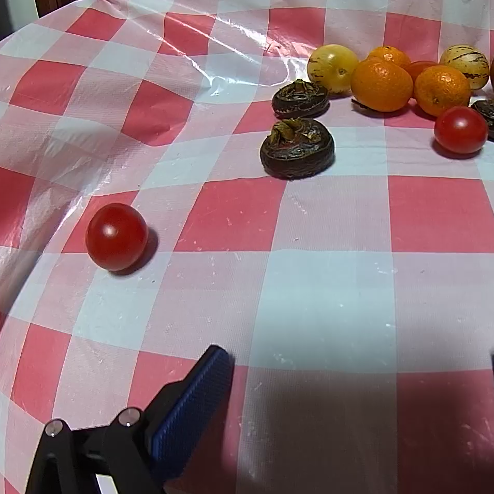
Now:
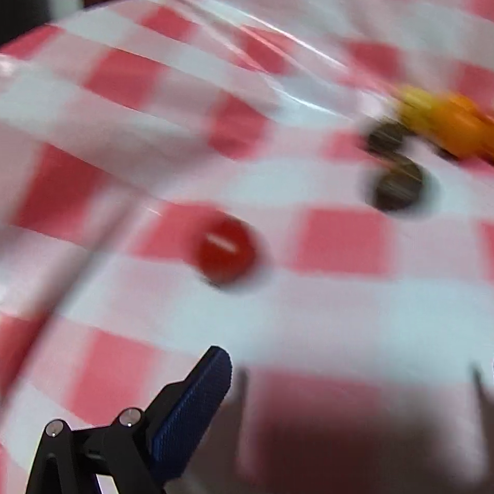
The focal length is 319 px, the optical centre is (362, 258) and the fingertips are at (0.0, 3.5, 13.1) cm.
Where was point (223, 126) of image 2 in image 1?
[144, 115]
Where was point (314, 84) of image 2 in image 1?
[238, 60]
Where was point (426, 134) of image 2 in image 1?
[350, 93]
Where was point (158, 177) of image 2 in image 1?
[83, 174]
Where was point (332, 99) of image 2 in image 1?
[256, 72]
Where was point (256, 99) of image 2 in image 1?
[178, 83]
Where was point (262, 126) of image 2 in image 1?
[185, 109]
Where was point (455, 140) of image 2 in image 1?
[373, 93]
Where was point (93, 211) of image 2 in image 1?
[28, 216]
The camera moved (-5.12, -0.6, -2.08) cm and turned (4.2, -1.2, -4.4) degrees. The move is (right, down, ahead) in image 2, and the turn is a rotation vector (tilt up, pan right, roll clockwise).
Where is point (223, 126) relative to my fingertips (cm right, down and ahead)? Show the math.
Same point in image 1: (144, 115)
Lens distortion: too large to triangulate
Estimated depth ≈ 23.3 cm
Right of the camera ≈ -11.7 cm
Down from the camera ≈ -11.1 cm
From the fingertips = (right, down, depth) − fingertips = (-11.7, -11.1, 23.3) − (0.0, 3.5, 13.1) = (-11.7, -14.6, 10.2) cm
If I closed now, would that point be between the fingertips? no
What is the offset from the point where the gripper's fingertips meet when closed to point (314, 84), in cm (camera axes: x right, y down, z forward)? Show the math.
Same point in image 1: (238, 60)
Lens distortion: too large to triangulate
Estimated depth ≈ 28.0 cm
Right of the camera ≈ -4.8 cm
Down from the camera ≈ -17.3 cm
From the fingertips = (right, down, depth) − fingertips = (-4.8, -17.3, 28.0) − (0.0, 3.5, 13.1) = (-4.8, -20.8, 14.9) cm
If I closed now, would that point be between the fingertips? no
